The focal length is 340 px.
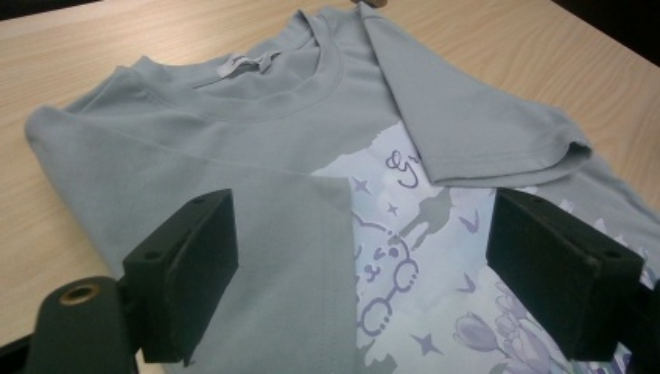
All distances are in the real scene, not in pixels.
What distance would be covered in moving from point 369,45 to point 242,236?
209 millimetres

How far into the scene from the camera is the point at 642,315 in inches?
2.41

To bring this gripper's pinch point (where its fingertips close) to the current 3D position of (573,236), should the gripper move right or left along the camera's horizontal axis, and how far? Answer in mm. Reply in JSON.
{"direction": "right", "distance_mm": 42}

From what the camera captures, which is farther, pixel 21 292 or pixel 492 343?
pixel 492 343

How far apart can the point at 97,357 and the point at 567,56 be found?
0.477m

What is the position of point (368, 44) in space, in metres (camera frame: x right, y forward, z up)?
(0.034, 0.303, 0.128)

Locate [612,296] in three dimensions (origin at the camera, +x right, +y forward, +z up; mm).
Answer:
(54, 64, -21)

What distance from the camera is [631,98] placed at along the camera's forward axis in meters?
0.355

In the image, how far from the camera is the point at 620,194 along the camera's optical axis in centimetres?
26.4

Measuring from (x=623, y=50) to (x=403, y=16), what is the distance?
0.949 ft

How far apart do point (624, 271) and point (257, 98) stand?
221 mm

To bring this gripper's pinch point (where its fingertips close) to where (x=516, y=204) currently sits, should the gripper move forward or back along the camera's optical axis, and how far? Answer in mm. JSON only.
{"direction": "back", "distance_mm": 28}

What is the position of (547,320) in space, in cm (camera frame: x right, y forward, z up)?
(4.9, 7.6, -3.0)

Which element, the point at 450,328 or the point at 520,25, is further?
the point at 520,25

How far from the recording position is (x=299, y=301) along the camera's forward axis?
17.3cm

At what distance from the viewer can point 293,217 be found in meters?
0.197

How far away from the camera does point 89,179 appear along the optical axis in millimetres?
160

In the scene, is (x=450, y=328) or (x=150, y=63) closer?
(x=450, y=328)

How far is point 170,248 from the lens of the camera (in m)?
0.066

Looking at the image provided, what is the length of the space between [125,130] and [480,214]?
233 millimetres

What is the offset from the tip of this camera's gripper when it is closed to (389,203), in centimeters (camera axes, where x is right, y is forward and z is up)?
(2.8, 9.7, -0.3)

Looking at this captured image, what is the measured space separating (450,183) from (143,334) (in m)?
0.205

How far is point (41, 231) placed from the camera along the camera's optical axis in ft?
0.557

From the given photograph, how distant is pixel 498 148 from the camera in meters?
0.257

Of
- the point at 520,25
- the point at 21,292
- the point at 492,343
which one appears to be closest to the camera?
the point at 21,292

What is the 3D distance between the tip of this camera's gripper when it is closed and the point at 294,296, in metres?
0.083

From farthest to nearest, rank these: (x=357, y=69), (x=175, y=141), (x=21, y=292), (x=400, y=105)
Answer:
(x=357, y=69) > (x=400, y=105) > (x=175, y=141) > (x=21, y=292)
